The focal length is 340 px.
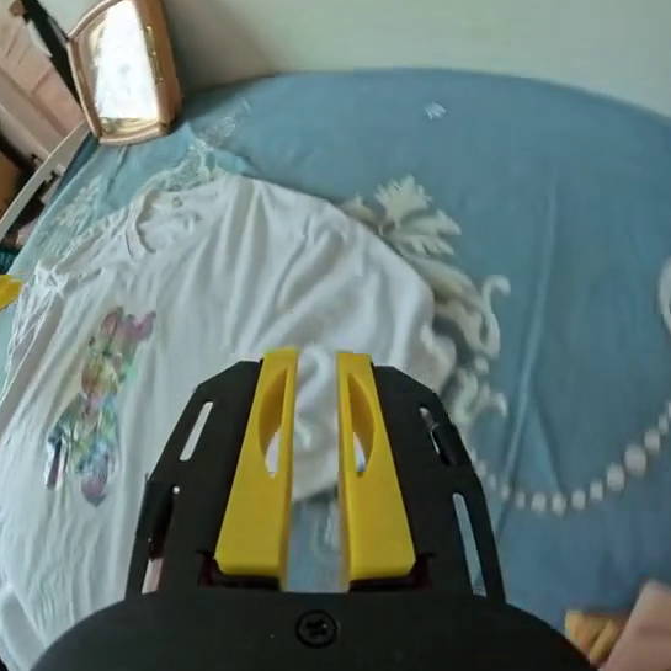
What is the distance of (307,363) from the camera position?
0.325 m

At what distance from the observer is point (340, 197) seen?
0.415 metres

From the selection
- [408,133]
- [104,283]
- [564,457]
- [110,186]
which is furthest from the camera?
[110,186]

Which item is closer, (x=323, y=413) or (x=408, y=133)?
(x=323, y=413)

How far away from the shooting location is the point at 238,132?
577mm

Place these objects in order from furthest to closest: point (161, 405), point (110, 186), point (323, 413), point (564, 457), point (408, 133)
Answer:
point (110, 186) > point (408, 133) > point (161, 405) > point (323, 413) > point (564, 457)

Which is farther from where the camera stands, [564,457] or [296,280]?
[296,280]

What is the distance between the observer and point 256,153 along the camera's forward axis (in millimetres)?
518

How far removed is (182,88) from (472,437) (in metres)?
1.043

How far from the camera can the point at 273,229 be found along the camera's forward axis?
416mm

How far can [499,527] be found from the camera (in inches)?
8.59

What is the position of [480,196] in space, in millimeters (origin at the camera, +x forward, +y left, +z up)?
(353, -163, 157)

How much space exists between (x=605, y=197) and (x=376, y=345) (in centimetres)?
31.5

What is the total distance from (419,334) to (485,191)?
194 mm

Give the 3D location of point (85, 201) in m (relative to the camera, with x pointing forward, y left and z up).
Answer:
(0.728, 0.650, 0.367)

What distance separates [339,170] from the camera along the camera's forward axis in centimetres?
43.8

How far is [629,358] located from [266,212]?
437 millimetres

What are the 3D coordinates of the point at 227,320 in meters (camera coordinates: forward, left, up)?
(0.380, 0.123, 0.018)

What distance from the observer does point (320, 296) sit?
0.355 m

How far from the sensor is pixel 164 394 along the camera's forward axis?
0.367m

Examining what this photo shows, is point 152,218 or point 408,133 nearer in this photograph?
point 408,133

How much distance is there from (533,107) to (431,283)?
1.116ft

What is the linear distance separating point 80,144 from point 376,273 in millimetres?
1176
